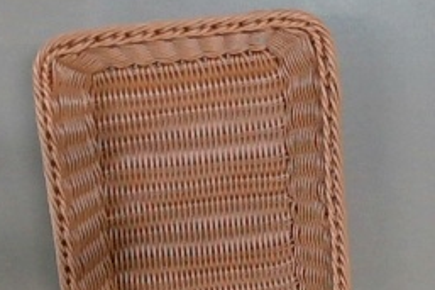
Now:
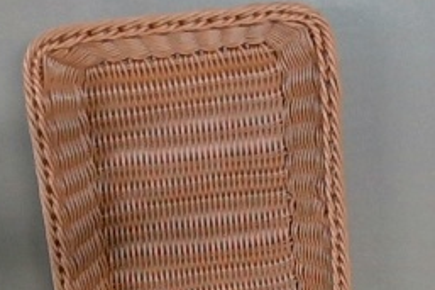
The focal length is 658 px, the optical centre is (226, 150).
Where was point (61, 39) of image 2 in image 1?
[70, 45]
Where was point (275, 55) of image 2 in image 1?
[276, 61]
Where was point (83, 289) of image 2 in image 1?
[89, 289]
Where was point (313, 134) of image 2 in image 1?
[314, 139]
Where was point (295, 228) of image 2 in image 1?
[296, 230]
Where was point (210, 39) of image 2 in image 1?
[214, 46]
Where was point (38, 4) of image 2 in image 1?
[47, 11]
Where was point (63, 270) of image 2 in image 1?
[69, 270]
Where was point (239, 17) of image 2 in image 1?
[242, 24]
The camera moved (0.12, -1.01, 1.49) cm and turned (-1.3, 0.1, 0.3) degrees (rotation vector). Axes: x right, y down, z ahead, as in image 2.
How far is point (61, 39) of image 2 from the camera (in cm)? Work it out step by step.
In image 1: (70, 45)
Lens distortion: small
Corrected for the turn = (70, 45) rotated by (1.3, -0.1, -0.3) degrees = (68, 30)
Shift in y = 30 - 39 = -9 px, too small to triangulate
Depth by eye ≈ 51.8 cm
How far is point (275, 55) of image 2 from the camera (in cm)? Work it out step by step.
In image 1: (276, 61)
Lens distortion: small
Corrected for the turn = (276, 61) rotated by (1.3, -0.1, -0.3) degrees = (275, 46)
Shift in y = 46 - 55 = -9 px, too small to triangulate
Depth by eye ≈ 56.5 cm
